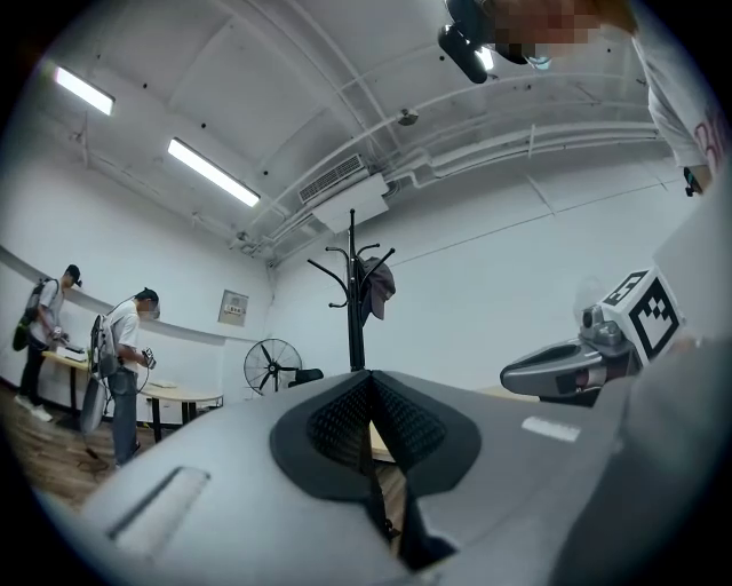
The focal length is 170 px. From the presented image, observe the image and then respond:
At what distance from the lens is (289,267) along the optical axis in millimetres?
3028

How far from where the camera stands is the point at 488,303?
1352 mm

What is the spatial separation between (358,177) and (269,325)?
2733mm

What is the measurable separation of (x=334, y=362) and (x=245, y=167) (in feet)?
9.08

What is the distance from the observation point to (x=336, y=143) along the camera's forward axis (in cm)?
170.2

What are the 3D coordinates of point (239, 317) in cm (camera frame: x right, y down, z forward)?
(-212.3, 48.4, 243.2)

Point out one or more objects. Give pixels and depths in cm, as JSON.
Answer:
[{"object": "grey cap", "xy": [374, 285], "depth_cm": 67.9}, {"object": "rack", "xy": [352, 293], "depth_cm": 66.6}]

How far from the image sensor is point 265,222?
7.948 ft

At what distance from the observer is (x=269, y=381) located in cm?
197.2

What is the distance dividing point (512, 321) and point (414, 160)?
1795mm

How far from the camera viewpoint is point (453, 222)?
175.9 centimetres

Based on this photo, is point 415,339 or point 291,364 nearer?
point 415,339

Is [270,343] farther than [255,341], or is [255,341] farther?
[255,341]

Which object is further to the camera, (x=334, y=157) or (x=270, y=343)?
(x=270, y=343)

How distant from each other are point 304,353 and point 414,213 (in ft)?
7.76

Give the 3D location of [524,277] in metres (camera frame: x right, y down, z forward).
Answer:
(1.409, -0.098, 1.241)

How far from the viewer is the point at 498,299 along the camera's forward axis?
1.32 meters

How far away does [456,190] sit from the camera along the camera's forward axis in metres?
1.85
